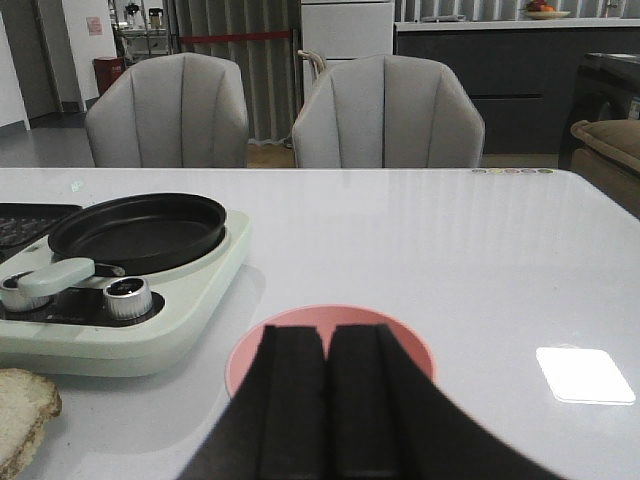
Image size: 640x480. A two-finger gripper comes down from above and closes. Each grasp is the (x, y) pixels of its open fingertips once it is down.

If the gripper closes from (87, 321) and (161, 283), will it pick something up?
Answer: Yes

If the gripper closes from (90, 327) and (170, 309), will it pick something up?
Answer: No

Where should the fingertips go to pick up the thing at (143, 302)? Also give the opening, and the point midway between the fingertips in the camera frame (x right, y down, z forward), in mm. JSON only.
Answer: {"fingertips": [[90, 311], [165, 294]], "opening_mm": 55, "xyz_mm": [-151, 57, 382]}

